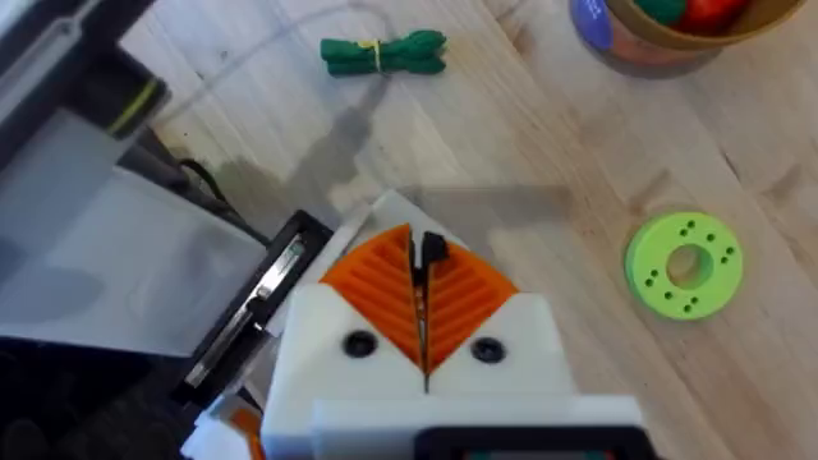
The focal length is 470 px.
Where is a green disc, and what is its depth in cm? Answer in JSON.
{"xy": [685, 299], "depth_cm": 37.6}
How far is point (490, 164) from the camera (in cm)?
39.1
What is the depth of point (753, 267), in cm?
39.4
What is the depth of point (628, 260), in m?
0.385
